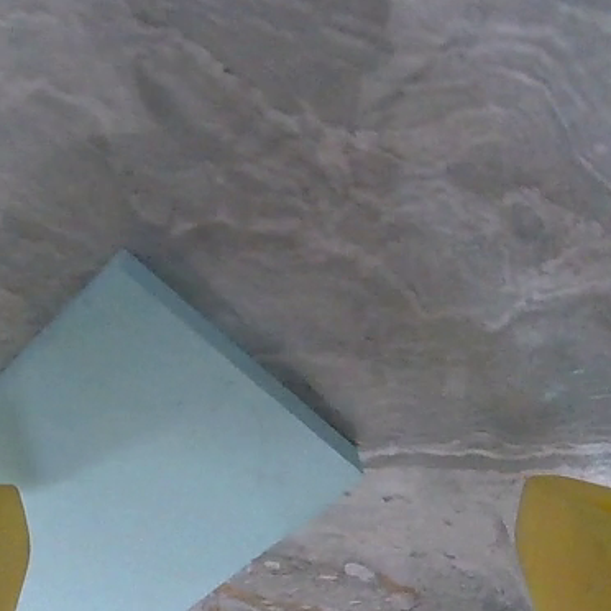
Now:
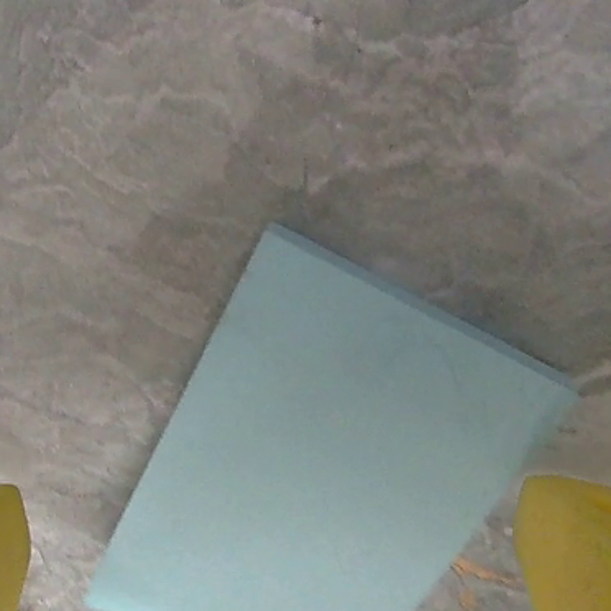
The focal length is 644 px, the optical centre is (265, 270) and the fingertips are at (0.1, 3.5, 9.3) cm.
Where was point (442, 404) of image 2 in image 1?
[243, 455]
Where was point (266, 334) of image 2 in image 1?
[91, 360]
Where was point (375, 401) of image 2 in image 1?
[181, 440]
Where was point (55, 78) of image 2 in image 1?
out of view
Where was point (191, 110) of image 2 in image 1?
[67, 114]
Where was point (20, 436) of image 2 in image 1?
out of view
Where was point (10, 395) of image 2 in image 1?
out of view
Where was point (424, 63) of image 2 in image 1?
[318, 147]
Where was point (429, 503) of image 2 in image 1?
[209, 535]
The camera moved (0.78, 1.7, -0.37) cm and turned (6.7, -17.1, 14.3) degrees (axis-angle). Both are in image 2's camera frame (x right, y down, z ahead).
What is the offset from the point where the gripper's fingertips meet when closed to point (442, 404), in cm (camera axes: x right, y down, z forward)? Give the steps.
In image 1: (243, 455)
Lens distortion: small
Without the rotation = (243, 455) rotated by (-6.7, 17.1, -14.3) degrees = (503, 525)
Disparity in y = 525 - 404 = 121 px
Pixels from centre = 525 - 270 = 255 px
Depth = (focal length × move down - pixels from centre × move ahead) / disparity = (644 × 1.7 - 255 × (-0.37)) / 121 = (1094.8 - (-94.35)) / 121 = 1189.15 / 121 = 9.8 cm
Right of the camera = (x - centre x) × depth / focal length = (442 - 265) × 9.8 / 644 = 2.7 cm
Down from the camera = (y - centre y) × depth / focal length = (404 - 270) × 9.8 / 644 = 2.0 cm
From the fingertips = (right, down, depth) - fingertips = (2.7, 2.0, 9.8) - (0.1, 3.5, 9.3) = (2.6, -1.5, 0.5) cm
Is that point where the fingertips would close? maybe
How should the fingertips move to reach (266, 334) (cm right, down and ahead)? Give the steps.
In image 1: (91, 360)
Lens distortion: small
Without the rotation = (91, 360) rotated by (-6.7, 17.1, -14.3) degrees = (320, 451)
Disparity in y = 451 - 334 = 117 px
Pixels from centre = 451 - 270 = 181 px
Depth = (focal length × move down - pixels from centre × move ahead) / disparity = (644 × 1.7 - 181 × (-0.37)) / 117 = (1094.8 - (-66.97)) / 117 = 1161.77 / 117 = 9.9 cm
Right of the camera = (x - centre x) × depth / focal length = (266 - 265) × 9.9 / 644 = 0.0 cm
Down from the camera = (y - centre y) × depth / focal length = (334 - 270) × 9.9 / 644 = 1.0 cm
From the fingertips = (right, down, depth) - fingertips = (0.0, 1.0, 9.9) - (0.1, 3.5, 9.3) = (-0.1, -2.5, 0.6) cm
Is that point where the fingertips would close? no
